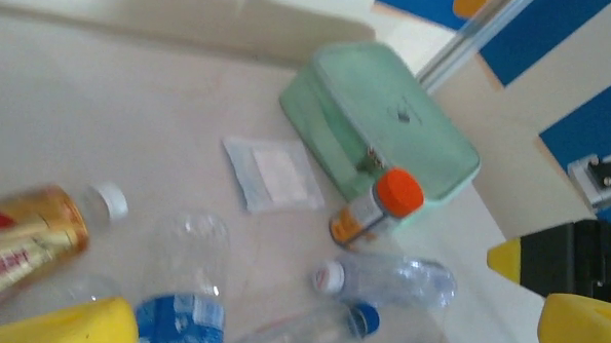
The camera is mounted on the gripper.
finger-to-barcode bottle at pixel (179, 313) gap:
22 centimetres
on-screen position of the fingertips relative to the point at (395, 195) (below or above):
below
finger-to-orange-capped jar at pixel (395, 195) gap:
32 centimetres
